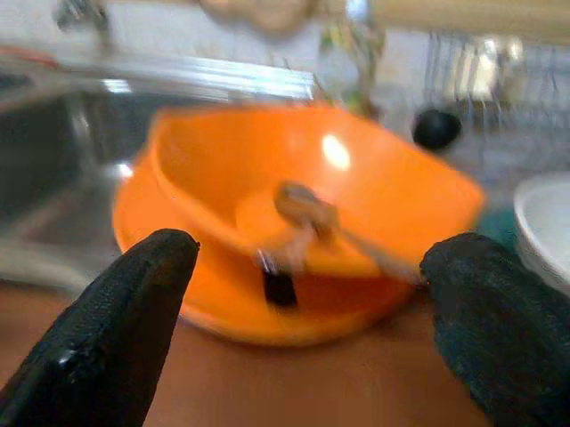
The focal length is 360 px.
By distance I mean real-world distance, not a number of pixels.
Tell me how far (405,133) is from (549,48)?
28.5cm

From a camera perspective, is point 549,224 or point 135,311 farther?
point 549,224

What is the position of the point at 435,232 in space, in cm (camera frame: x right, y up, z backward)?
(7.8, -1.1, -18.8)

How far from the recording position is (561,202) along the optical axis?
0.215 m

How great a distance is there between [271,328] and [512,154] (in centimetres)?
31.8

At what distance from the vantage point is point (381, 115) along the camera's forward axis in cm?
50.4

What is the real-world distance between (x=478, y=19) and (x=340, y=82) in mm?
239

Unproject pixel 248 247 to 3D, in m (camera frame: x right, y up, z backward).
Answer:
(-0.015, -0.015, -0.143)

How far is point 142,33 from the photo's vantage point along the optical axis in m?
0.583

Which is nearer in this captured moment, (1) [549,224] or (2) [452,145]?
(1) [549,224]

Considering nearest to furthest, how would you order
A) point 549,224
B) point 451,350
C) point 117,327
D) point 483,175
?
point 117,327
point 451,350
point 549,224
point 483,175

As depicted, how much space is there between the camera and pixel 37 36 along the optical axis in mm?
615

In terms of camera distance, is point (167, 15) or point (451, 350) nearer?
point (451, 350)

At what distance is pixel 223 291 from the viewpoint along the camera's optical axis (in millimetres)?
189

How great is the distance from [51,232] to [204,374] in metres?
0.408

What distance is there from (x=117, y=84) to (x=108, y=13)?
14.3 centimetres

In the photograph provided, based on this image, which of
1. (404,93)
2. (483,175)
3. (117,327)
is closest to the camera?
(117,327)

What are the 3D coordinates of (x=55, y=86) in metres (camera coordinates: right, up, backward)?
(-0.326, 0.177, -0.507)

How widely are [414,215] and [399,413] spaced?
111 mm

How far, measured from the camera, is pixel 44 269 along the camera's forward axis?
20.4 cm

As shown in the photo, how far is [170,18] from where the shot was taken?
22.24 inches

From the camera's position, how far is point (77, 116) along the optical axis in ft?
1.708

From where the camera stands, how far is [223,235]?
14.9 centimetres
